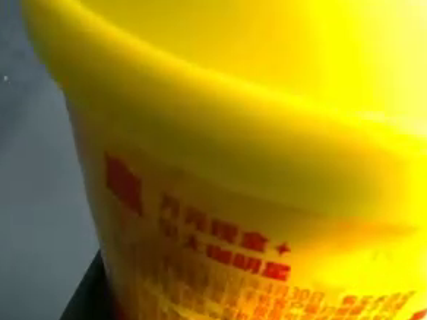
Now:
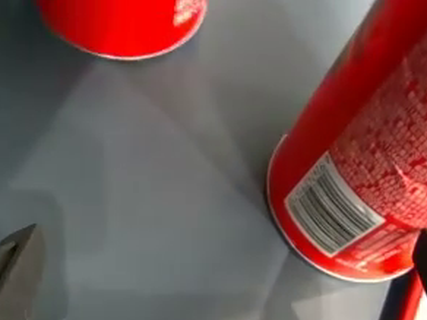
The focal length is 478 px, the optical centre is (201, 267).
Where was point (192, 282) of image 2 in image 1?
out of view
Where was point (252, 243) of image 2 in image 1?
out of view
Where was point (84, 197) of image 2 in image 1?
out of view
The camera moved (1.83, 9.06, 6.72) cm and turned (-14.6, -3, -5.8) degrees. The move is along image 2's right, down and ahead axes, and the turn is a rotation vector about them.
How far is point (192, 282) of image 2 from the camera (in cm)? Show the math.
Match in image 1: out of view, so can't triangulate
Estimated depth: about 15.9 cm
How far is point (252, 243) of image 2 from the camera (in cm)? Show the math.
Match in image 1: out of view, so can't triangulate
Estimated depth: about 16.6 cm
